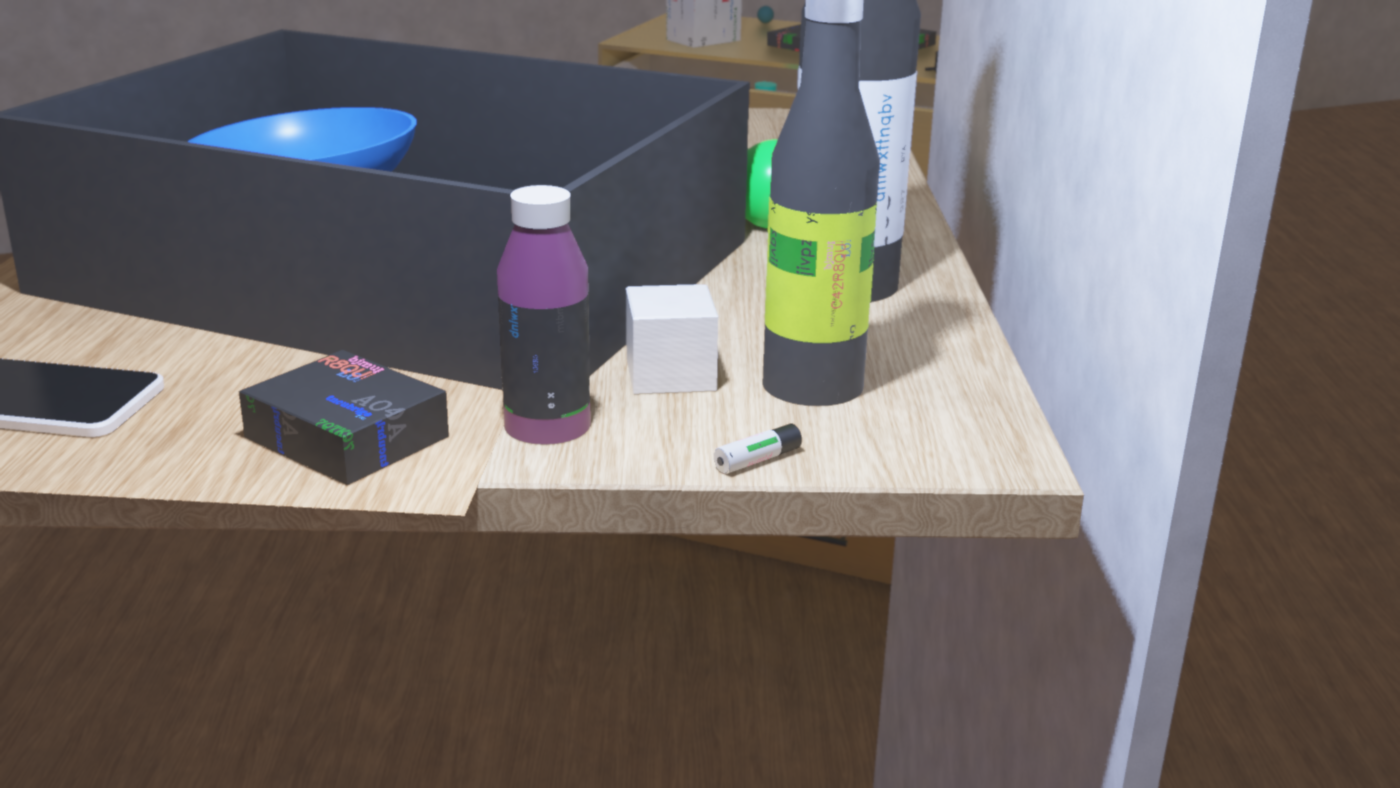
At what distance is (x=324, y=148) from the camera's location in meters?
1.04

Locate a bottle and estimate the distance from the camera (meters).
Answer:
(544, 322), 0.750 meters

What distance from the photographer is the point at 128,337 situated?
90.0 cm

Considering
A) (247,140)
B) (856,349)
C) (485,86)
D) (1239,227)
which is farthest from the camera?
(485,86)

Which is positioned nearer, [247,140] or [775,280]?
[775,280]

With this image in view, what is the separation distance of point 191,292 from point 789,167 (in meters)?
0.39

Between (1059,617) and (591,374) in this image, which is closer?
(591,374)

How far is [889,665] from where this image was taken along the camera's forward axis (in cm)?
170.4

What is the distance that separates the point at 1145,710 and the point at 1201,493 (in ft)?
0.45

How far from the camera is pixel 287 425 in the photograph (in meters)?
0.75

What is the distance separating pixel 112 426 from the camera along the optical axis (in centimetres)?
78.2

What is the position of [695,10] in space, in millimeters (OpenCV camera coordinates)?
(-7, -558, 2113)

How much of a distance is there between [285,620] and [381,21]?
2.05 metres

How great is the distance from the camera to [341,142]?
104.4cm

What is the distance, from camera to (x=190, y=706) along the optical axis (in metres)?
2.02

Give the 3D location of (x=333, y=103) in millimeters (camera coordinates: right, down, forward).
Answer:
(-294, -233, 1163)

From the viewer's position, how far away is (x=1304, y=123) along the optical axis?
5023mm

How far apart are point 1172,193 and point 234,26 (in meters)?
3.31
